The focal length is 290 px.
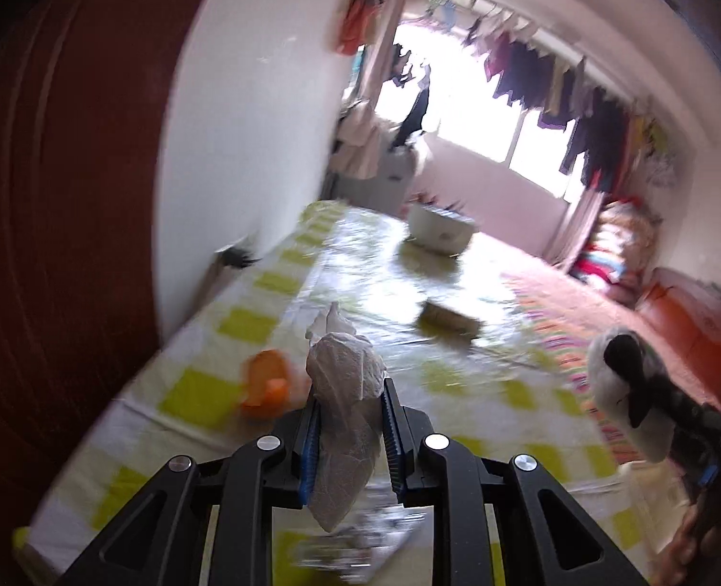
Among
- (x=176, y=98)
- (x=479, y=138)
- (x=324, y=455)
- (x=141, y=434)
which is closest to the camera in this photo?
(x=324, y=455)

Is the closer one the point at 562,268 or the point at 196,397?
the point at 196,397

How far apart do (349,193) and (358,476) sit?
2.221 meters

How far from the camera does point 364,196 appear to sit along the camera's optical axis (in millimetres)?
2147

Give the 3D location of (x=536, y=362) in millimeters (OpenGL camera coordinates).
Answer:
(289, -108, -409)

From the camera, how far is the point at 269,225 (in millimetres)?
1000

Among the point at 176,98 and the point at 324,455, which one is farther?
the point at 176,98

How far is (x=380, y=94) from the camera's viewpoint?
4.985ft

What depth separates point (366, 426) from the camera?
0.301 ft

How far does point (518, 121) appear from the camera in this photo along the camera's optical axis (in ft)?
7.195

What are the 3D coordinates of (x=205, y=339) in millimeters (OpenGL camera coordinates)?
(-149, -43, -252)

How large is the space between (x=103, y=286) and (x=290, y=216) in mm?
1114

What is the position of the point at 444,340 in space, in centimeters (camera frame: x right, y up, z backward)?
(11.5, -6.3, -38.7)

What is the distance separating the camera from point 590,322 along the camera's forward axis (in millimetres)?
734

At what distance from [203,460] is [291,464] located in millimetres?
138

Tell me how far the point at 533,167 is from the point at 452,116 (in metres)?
0.958

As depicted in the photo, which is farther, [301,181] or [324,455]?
[301,181]

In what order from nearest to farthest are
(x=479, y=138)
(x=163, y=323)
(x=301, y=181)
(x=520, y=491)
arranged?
(x=520, y=491)
(x=163, y=323)
(x=301, y=181)
(x=479, y=138)

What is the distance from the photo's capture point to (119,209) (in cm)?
16.9

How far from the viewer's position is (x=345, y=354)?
0.099m

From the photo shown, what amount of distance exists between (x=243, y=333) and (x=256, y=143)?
23.90 inches

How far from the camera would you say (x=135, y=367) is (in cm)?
23.3

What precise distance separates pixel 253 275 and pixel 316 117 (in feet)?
3.291
